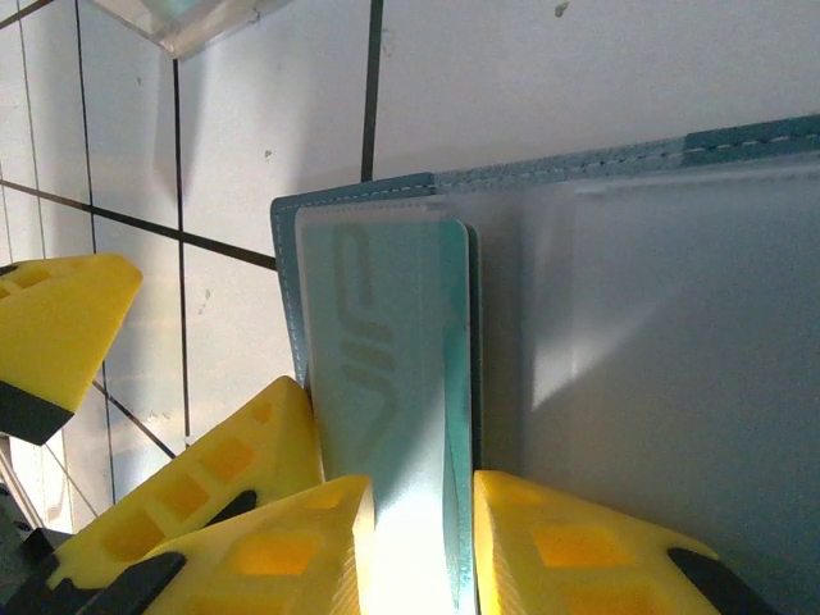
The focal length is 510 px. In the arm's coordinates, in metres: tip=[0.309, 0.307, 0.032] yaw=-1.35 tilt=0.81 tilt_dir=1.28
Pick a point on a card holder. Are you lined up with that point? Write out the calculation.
Card holder: at (641, 322)
Where the gripper would land if lowered vertically: (451, 483)
Gap right in the image ≈ 0.032 m
Gap up in the image ≈ 0.033 m
Image right, in the arm's axes = (cos(yaw), sin(yaw)) = (cos(-1.35), sin(-1.35)) = (0.219, -0.976)
Image up, in the arm's axes = (-sin(yaw), cos(yaw)) = (0.976, 0.219)
Move = gap right × image right + gap up × image up = 0.032 × (0.219, -0.976) + 0.033 × (0.976, 0.219) = (0.039, -0.024) m
Goal = tip + move = (0.309, 0.307) + (0.039, -0.024) = (0.348, 0.283) m
Distance to move = √(0.039² + (-0.024)²) = 0.046 m
Lined up (within 0.02 m)? 0.046 ≥ 0.02, so no
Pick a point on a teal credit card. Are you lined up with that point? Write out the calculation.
Teal credit card: at (386, 360)
Where the gripper would land if lowered vertically: (451, 483)
Gap right in the image ≈ -0.015 m
Gap up in the image ≈ 0.023 m
Image right, in the arm's axes = (cos(yaw), sin(yaw)) = (cos(-1.35), sin(-1.35)) = (0.219, -0.976)
Image up, in the arm's axes = (-sin(yaw), cos(yaw)) = (0.976, 0.219)
Move = gap right × image right + gap up × image up = -0.015 × (0.219, -0.976) + 0.023 × (0.976, 0.219) = (0.019, 0.020) m
Goal = tip + move = (0.309, 0.307) + (0.019, 0.020) = (0.328, 0.327) m
Distance to move = √(0.019² + 0.020²) = 0.028 m
Lined up (within 0.02 m)? 0.028 ≥ 0.02, so no
